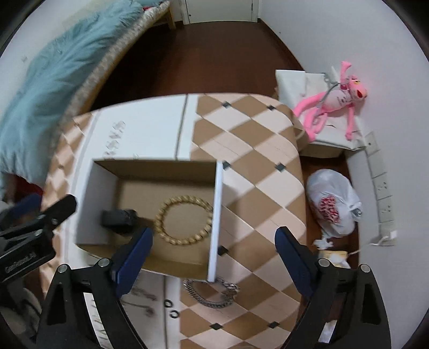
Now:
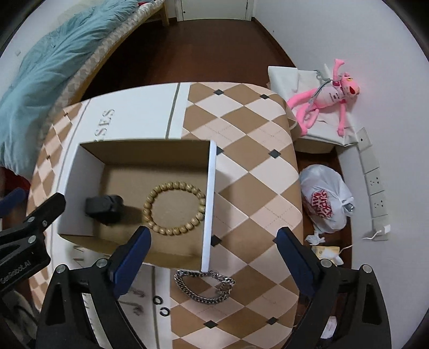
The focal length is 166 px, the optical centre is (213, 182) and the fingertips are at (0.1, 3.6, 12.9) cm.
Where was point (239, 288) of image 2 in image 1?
[243, 294]
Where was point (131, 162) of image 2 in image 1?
[143, 176]
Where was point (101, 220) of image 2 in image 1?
[116, 230]
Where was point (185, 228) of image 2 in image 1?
[194, 239]
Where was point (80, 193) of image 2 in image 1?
[95, 208]
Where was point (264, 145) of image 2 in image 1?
[270, 159]
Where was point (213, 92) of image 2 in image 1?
[220, 104]
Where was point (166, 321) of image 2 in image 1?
[175, 323]
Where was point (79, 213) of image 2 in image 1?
[95, 224]
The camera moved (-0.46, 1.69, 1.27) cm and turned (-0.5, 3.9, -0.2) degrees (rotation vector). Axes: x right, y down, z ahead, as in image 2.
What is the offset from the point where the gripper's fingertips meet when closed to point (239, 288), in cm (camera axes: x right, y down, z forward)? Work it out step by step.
In image 1: (243, 294)
Lens distortion: too large to triangulate
Depth by eye ~ 17.4 cm
Right of the camera ~ 3.2 cm
Down from the camera ~ 13.2 cm
From the fingertips = (right, down, depth) - fingertips = (3.2, 13.2, 17.4) - (0.1, 3.6, 12.9) = (3.1, 9.6, 4.5) cm
Between the fingers? no
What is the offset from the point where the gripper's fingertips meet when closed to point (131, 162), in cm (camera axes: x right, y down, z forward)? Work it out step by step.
In image 1: (143, 176)
Lens distortion: too large to triangulate
Depth by eye ~ 21.0 cm
Right of the camera ~ -11.4 cm
Down from the camera ~ -2.8 cm
From the fingertips = (right, down, depth) - fingertips = (-11.4, -2.8, 21.0) - (0.1, 3.6, 12.9) = (-11.5, -6.4, 8.1) cm
Between the fingers? no
